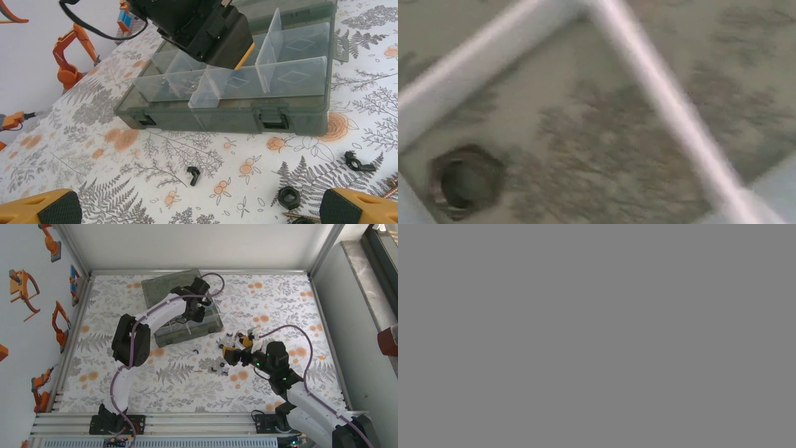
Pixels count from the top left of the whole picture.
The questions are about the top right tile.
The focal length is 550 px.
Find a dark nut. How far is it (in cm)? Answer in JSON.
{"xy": [465, 180], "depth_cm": 15.2}
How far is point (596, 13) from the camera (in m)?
0.15
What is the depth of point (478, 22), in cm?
15.1
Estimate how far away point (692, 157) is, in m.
0.15
